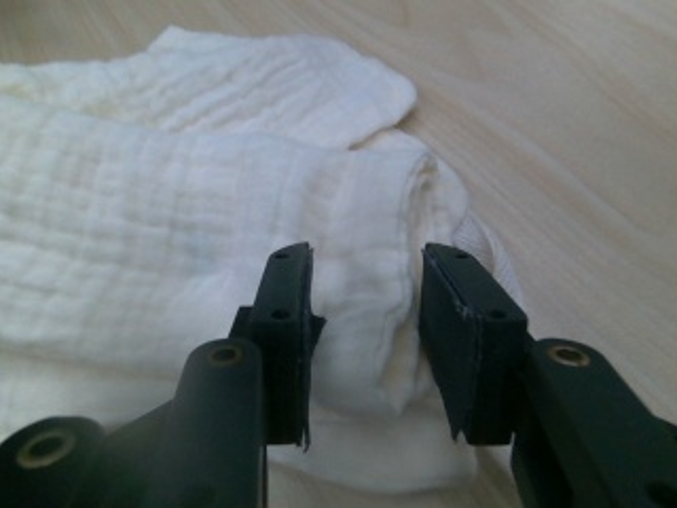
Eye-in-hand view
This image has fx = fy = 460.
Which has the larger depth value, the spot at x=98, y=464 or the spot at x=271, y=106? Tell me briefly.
The spot at x=271, y=106, it's more distant.
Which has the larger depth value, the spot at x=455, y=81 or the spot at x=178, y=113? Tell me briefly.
The spot at x=455, y=81, it's more distant.
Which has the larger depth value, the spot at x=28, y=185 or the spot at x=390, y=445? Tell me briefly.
The spot at x=28, y=185, it's more distant.
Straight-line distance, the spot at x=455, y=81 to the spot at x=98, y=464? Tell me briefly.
6.0 in or so.
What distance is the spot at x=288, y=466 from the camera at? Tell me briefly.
Looks like 4.0 in.
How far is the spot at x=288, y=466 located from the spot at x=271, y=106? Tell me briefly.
About 3.9 in, straight-line.
